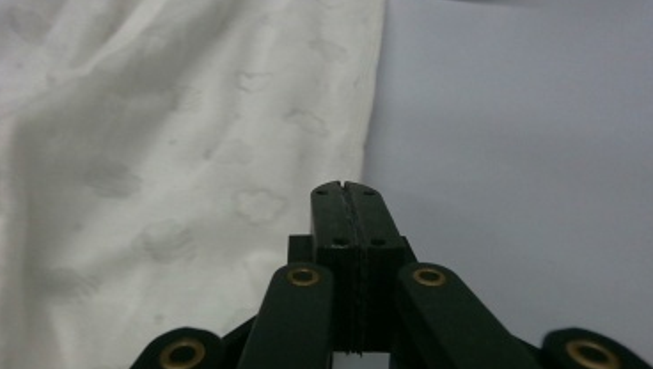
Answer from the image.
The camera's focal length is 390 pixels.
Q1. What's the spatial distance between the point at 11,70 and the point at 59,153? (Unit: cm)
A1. 9 cm

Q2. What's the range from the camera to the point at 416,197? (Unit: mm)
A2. 134 mm

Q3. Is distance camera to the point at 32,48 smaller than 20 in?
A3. Yes

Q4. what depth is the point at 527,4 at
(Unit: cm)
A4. 19 cm

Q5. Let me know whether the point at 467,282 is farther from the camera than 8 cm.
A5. Yes

